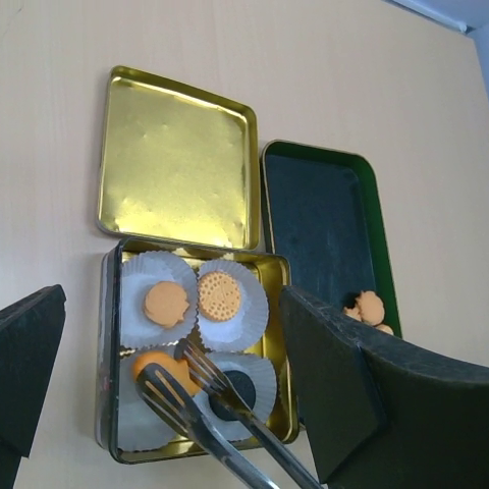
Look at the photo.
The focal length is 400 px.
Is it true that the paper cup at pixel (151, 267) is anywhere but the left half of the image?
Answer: No
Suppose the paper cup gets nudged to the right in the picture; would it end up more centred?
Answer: Yes
